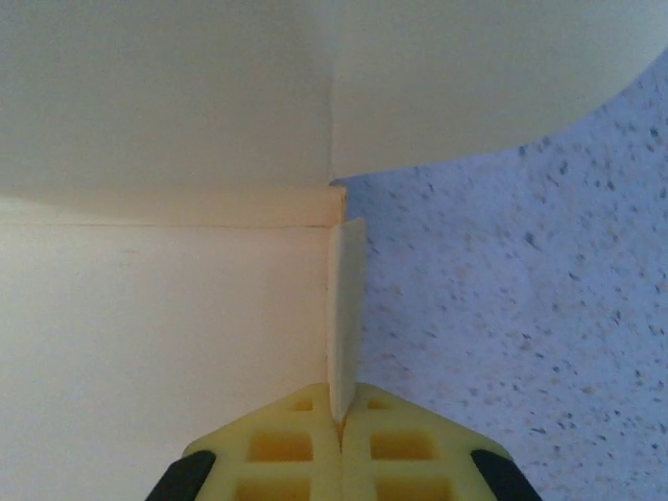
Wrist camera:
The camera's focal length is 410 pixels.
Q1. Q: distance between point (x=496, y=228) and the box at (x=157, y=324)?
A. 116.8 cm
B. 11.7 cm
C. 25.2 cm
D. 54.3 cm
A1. B

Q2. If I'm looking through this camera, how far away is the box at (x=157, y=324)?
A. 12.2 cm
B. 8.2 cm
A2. A

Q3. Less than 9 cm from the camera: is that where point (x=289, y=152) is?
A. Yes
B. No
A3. B

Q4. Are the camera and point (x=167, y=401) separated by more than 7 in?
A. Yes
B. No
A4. B

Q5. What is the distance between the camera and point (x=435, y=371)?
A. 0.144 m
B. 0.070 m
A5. A

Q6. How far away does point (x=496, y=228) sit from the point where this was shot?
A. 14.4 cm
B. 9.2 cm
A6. A

